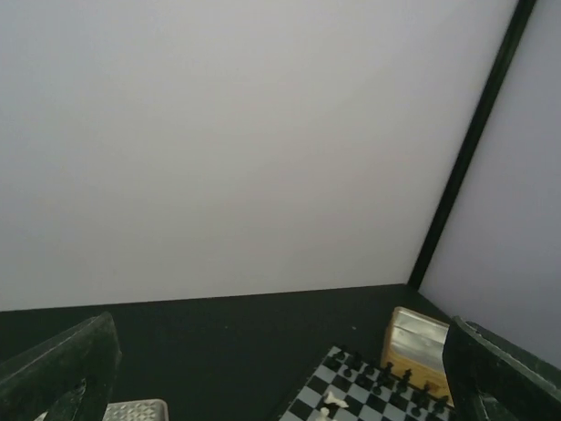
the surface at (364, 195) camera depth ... 0.88 m
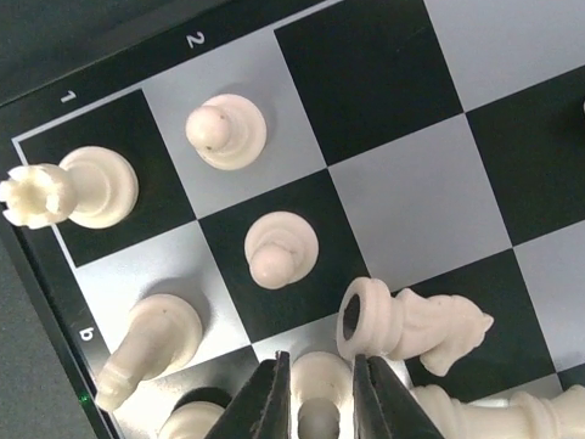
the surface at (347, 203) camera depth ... 0.10 m
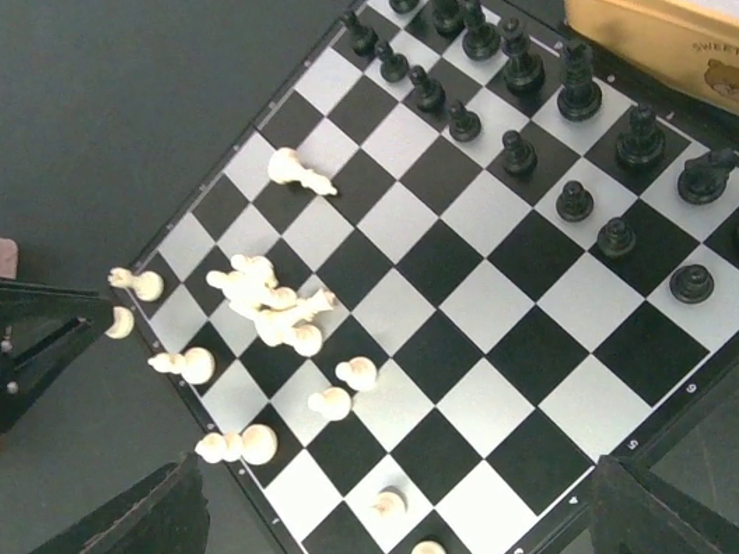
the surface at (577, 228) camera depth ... 0.24 m
